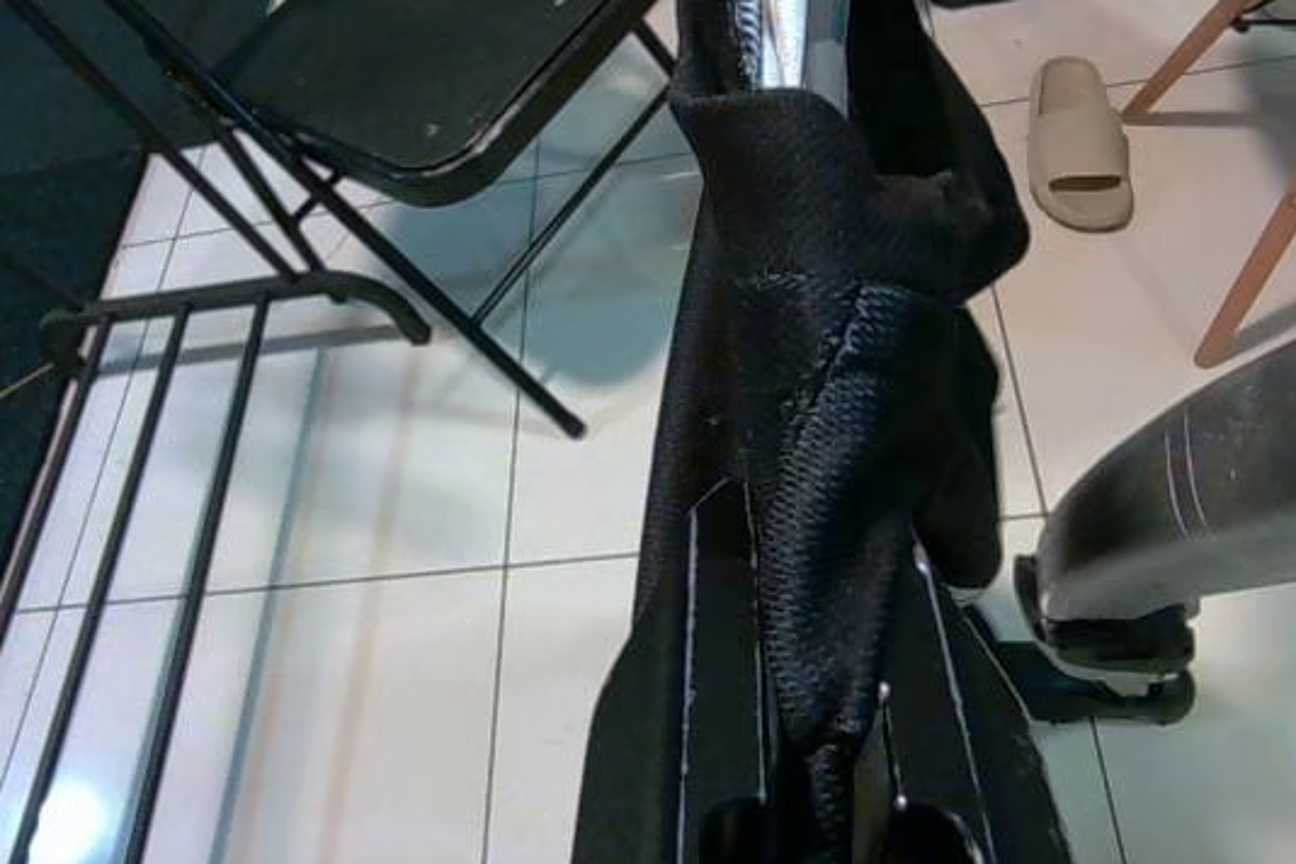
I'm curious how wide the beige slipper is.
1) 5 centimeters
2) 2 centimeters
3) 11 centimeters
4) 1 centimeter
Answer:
3
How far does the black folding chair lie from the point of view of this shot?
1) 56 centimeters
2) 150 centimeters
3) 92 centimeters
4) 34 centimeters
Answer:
3
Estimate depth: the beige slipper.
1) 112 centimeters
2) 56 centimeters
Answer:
1
